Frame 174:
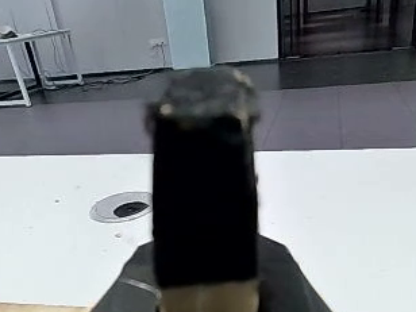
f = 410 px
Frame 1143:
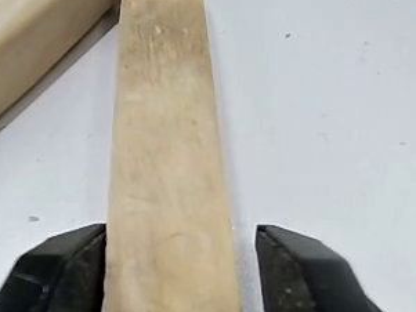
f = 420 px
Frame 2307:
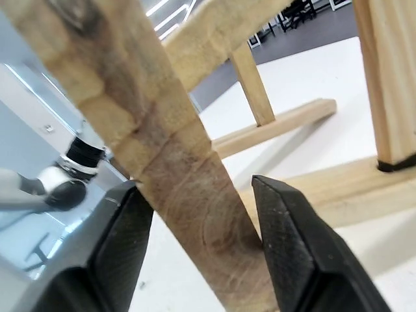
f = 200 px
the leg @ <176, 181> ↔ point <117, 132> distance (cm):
2.7
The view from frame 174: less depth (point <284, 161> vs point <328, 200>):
point <328, 200>
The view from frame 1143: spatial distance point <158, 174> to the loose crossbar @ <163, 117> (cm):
1.8
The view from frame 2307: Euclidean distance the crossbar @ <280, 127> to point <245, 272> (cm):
21.8
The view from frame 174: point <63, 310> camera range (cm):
18.1
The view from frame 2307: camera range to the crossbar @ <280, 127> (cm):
26.8
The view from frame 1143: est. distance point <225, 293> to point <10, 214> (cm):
6.1
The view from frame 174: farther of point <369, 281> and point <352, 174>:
point <352, 174>
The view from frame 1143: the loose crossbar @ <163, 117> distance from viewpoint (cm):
11.0
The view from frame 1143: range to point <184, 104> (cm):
11.4
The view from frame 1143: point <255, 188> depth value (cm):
11.8
